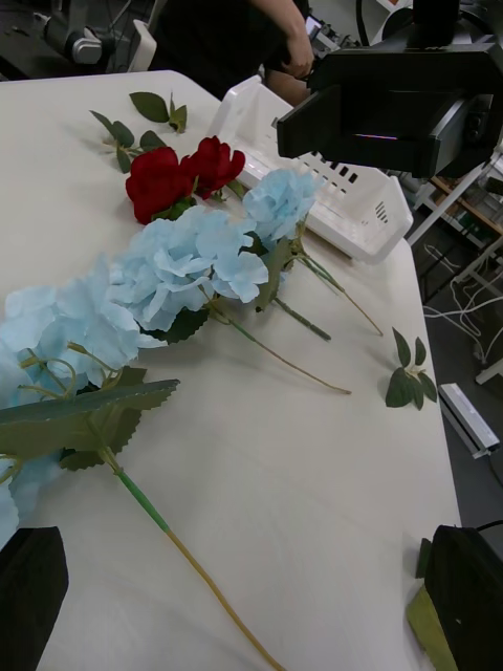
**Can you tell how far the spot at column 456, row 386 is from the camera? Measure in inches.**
Roughly 87.8in from the viewpoint.

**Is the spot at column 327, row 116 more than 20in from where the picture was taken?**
No

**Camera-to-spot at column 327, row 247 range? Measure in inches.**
Around 28.9in.

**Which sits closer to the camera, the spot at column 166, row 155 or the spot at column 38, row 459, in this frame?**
The spot at column 38, row 459 is in front.

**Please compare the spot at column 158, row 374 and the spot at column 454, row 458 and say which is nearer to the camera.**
The spot at column 158, row 374 is closer.

